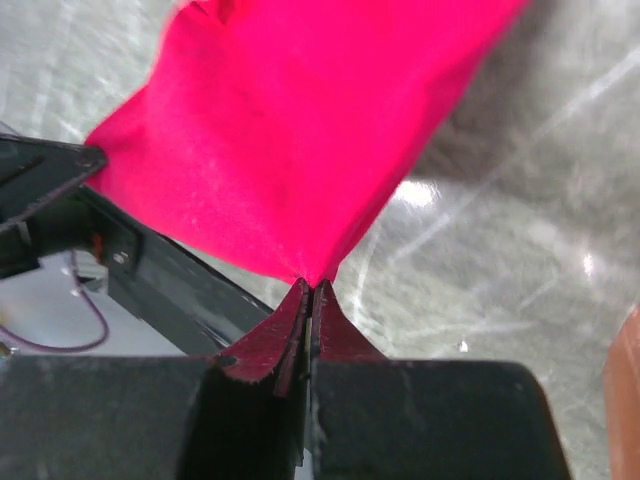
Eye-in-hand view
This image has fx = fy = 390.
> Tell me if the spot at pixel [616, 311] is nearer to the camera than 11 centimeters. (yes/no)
No
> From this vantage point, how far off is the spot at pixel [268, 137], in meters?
0.239 meters
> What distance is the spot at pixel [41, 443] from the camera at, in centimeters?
3.0 centimeters
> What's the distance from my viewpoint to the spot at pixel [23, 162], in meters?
0.245 meters
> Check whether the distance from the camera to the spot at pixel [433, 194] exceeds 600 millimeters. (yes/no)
No
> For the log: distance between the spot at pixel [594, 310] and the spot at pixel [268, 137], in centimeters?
22.7 centimeters
